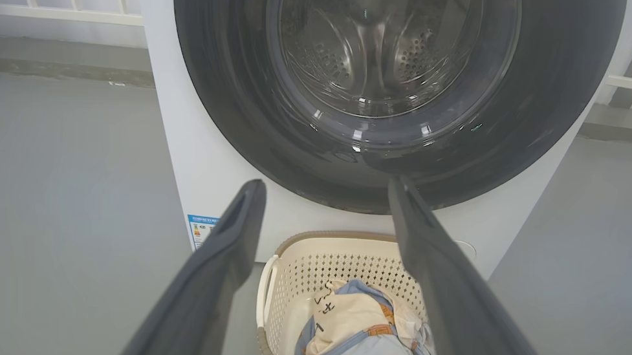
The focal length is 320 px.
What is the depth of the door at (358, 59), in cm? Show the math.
True span ≈ 45.7 cm
Edges: (183, 59), (610, 59)
Span in pixels = 610 − 183 = 427 px
Depth = focal length × true span ÷ span in pixels = 320 × 45.7 ÷ 427 = 34.2 cm
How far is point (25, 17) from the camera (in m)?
1.199
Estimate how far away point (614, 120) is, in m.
1.227
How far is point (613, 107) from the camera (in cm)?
133.2
